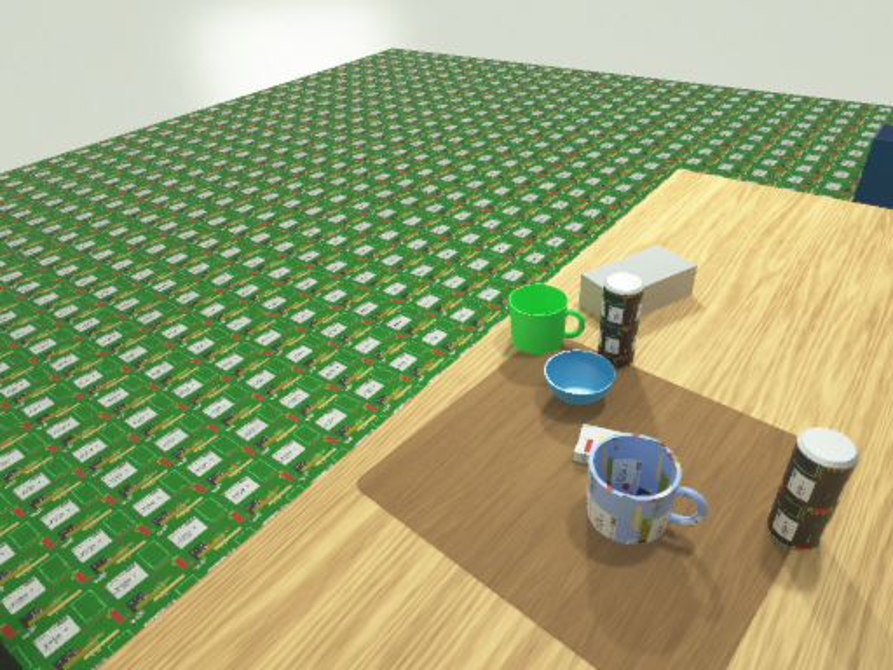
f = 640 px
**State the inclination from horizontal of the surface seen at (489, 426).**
0 deg

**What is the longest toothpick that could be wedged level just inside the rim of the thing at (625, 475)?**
0.086 m

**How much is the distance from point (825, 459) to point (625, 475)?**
0.215 m

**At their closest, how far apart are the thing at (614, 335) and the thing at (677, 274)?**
0.055 m

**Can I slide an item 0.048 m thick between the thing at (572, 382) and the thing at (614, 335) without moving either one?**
nope

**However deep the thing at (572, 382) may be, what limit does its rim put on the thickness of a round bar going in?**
0.091 m

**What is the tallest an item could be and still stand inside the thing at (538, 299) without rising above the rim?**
0.068 m

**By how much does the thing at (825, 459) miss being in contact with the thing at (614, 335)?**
0.283 m

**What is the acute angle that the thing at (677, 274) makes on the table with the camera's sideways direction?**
30 deg

